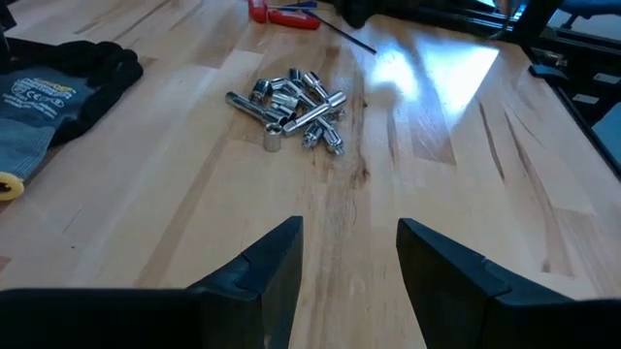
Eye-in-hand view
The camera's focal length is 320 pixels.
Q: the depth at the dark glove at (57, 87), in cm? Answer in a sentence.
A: The depth of the dark glove at (57, 87) is 26.0 centimeters.
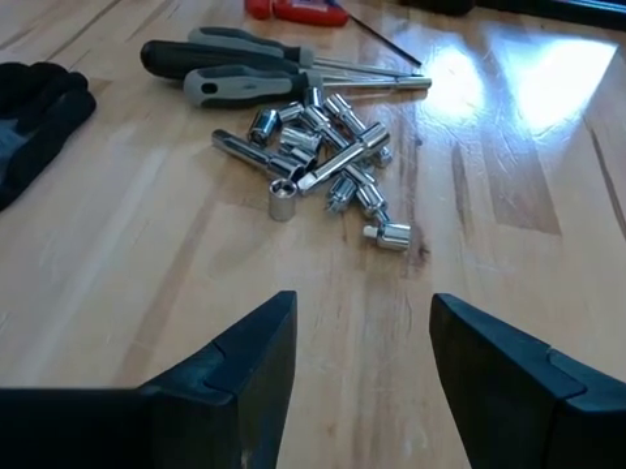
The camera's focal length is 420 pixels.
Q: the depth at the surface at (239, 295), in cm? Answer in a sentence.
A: The depth of the surface at (239, 295) is 21.8 centimeters.
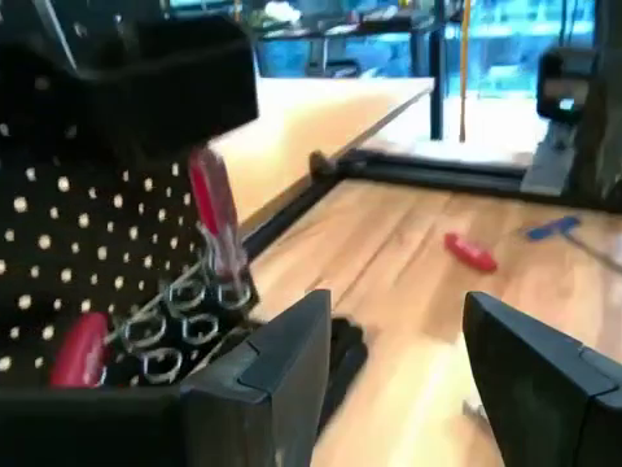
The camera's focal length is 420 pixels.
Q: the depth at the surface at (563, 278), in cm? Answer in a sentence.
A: The depth of the surface at (563, 278) is 41.6 centimeters.
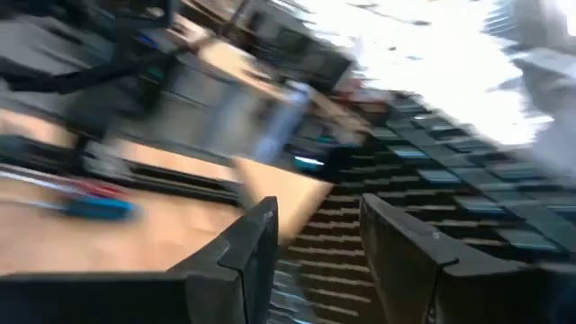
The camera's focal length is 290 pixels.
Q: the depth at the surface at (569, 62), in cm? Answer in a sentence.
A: The depth of the surface at (569, 62) is 283.1 centimeters.
